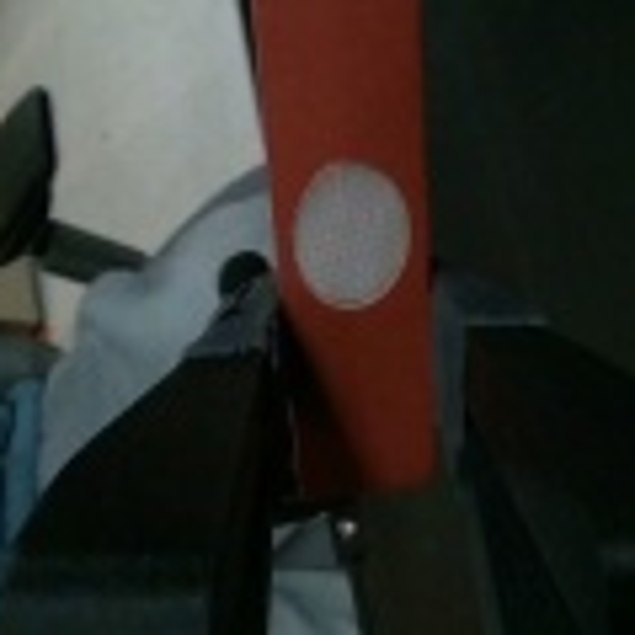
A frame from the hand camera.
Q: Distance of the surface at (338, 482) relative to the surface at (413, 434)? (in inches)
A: It comes to 0.5in.
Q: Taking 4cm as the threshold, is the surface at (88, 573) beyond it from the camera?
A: yes
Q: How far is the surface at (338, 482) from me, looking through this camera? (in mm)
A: The depth is 138mm.
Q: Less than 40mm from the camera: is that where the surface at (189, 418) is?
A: no
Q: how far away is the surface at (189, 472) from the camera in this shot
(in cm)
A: Estimated at 9.0cm.
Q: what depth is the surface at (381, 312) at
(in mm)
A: That's 130mm.
